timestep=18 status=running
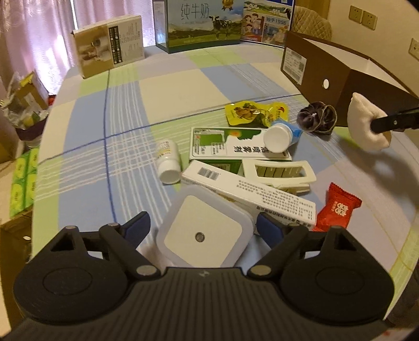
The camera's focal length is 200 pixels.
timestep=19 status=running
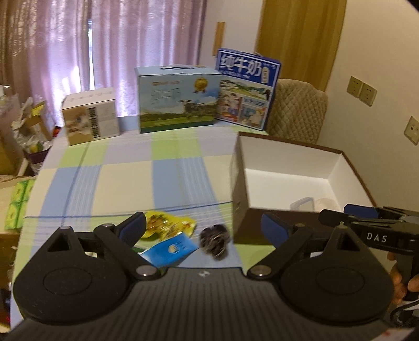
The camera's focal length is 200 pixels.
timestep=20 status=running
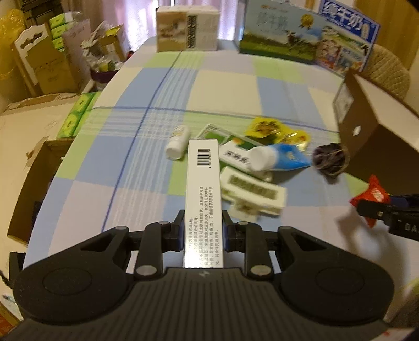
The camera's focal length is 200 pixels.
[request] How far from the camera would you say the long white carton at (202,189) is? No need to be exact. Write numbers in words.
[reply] one hundred forty-one millimetres
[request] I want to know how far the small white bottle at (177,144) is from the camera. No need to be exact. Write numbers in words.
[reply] two hundred sixty-six millimetres
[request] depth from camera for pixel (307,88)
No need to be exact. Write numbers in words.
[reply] four hundred forty-one millimetres
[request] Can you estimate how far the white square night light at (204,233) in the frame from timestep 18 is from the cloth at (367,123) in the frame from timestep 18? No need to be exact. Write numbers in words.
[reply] two hundred forty-one millimetres
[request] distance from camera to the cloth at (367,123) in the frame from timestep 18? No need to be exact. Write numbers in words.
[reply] one hundred eighty-four millimetres
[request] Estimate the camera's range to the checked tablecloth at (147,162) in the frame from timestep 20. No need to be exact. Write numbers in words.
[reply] two hundred seventy-five millimetres
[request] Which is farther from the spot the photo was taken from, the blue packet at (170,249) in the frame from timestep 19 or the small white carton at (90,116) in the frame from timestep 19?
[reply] the small white carton
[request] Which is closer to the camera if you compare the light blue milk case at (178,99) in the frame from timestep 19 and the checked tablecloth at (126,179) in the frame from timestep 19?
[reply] the checked tablecloth
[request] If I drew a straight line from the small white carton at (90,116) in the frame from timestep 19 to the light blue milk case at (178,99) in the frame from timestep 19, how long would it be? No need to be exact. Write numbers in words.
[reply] two hundred eighty-five millimetres
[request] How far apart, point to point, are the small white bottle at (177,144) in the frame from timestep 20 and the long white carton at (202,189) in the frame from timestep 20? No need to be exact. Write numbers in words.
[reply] one hundred thirty-eight millimetres
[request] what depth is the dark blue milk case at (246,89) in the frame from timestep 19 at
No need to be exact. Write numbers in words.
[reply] six hundred fifty-eight millimetres
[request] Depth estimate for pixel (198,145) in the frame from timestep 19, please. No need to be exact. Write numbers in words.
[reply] six hundred fourteen millimetres
